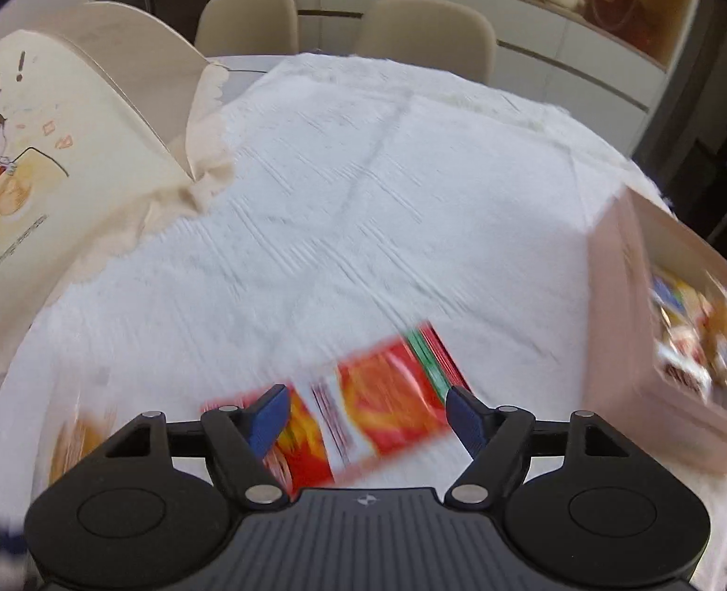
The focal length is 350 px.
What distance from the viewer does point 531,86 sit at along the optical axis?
3.212 feet

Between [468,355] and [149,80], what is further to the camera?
[149,80]

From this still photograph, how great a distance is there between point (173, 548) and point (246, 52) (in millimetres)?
1393

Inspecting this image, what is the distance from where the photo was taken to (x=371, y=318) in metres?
0.215

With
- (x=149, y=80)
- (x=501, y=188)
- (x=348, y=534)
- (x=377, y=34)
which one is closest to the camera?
(x=348, y=534)

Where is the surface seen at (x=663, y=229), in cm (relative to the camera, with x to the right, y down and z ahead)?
(27.5, -6.5, 22.9)

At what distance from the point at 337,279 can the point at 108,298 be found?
0.171 m

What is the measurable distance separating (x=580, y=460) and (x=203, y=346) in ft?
0.651

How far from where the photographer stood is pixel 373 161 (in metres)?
0.312

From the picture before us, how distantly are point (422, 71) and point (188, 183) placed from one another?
0.426m

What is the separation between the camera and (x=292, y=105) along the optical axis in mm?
375

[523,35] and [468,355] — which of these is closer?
[468,355]

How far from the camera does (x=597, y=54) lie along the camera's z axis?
0.780m

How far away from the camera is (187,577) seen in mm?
32

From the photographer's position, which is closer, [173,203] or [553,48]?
[173,203]

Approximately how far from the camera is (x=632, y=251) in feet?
0.648

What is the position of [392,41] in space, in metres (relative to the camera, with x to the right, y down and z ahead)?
(0.077, -0.716, 0.791)

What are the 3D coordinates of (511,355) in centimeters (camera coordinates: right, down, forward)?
(9.4, 3.8, 20.7)

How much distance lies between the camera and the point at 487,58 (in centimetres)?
74.3

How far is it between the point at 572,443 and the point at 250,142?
361mm

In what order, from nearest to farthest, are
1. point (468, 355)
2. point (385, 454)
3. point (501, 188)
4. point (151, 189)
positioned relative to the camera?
1. point (385, 454)
2. point (468, 355)
3. point (151, 189)
4. point (501, 188)

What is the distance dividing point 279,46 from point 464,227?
1.160 metres

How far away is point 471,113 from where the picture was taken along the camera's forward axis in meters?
0.402
